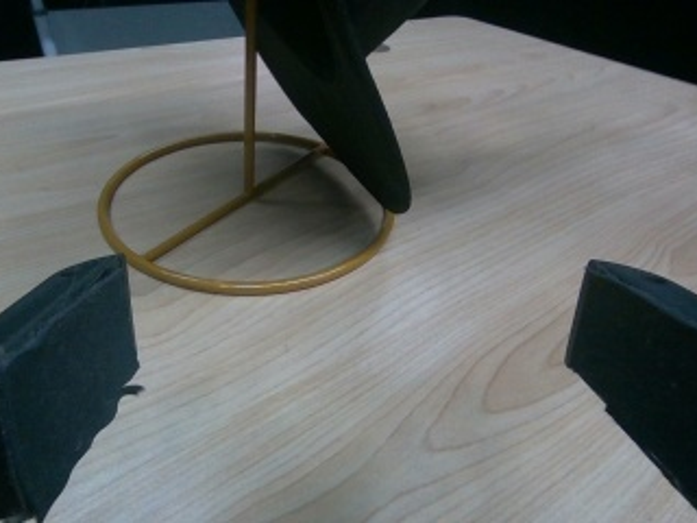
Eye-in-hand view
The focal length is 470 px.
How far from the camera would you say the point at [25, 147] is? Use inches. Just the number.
11.2
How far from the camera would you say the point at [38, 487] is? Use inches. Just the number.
2.4
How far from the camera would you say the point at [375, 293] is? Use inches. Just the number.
8.4
